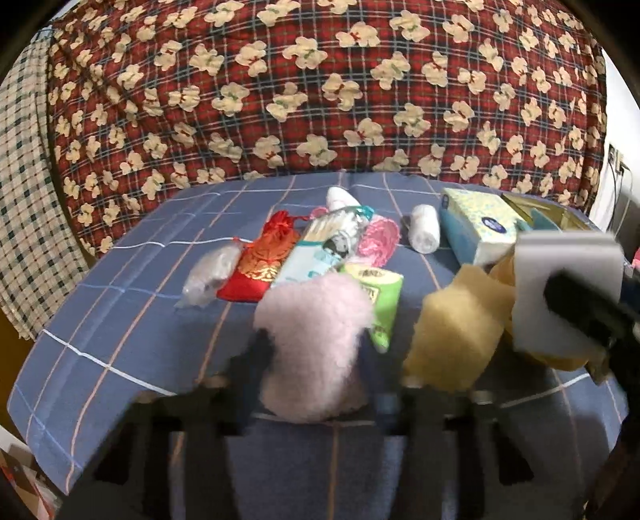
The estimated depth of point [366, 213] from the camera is 19 cm.
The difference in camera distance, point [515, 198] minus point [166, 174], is -23 cm.
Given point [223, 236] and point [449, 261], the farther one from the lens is point [223, 236].
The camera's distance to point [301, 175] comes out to 46 cm.
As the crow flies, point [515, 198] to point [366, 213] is 28 cm.
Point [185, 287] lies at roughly 19 cm from the camera.
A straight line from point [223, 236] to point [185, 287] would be 12 cm long.
